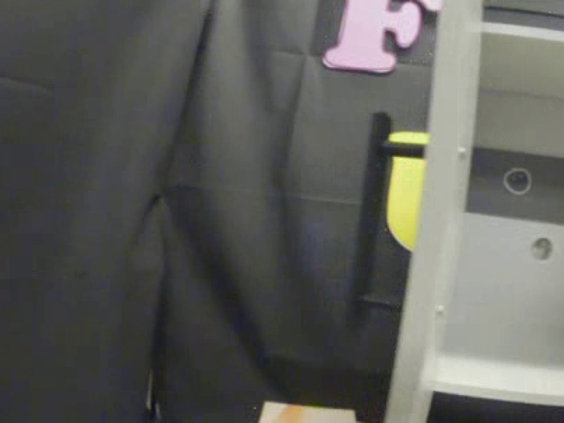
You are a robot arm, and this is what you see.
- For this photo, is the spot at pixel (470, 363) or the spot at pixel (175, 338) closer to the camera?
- the spot at pixel (470, 363)
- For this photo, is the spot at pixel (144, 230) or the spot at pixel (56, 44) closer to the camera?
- the spot at pixel (56, 44)
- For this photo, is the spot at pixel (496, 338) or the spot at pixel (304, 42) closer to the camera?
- the spot at pixel (496, 338)
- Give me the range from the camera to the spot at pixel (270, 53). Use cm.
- around 108.3 centimetres
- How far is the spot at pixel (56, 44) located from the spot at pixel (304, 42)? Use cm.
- around 60.3 centimetres
